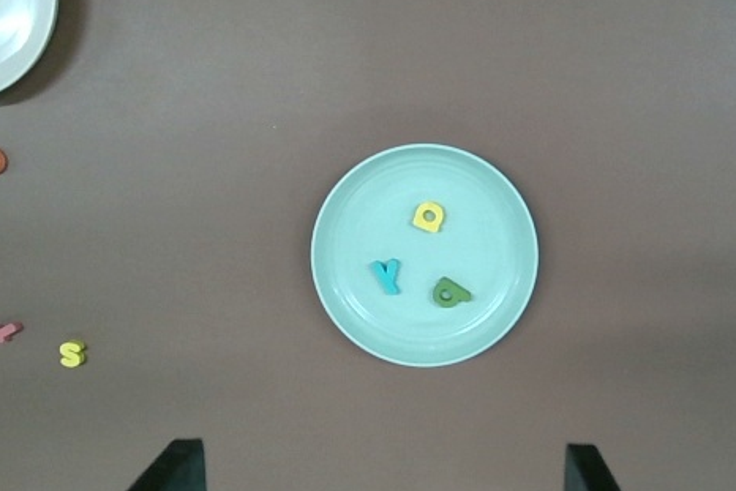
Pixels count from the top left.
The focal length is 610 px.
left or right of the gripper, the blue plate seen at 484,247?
right
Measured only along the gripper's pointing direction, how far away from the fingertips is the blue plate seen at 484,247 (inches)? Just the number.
15
